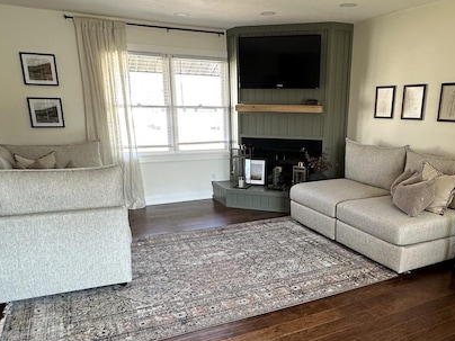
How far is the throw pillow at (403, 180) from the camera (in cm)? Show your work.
Edges: (389, 190), (421, 173)
Actual size: about 38.2 cm
Size in the image = sqrt((421 - 389)^2 + (190 - 173)^2) = 36 px
Focal length: about 370 px
Depth = focal length * actual size / size in the image = 370 * 38.2 / 36 = 392.6 cm
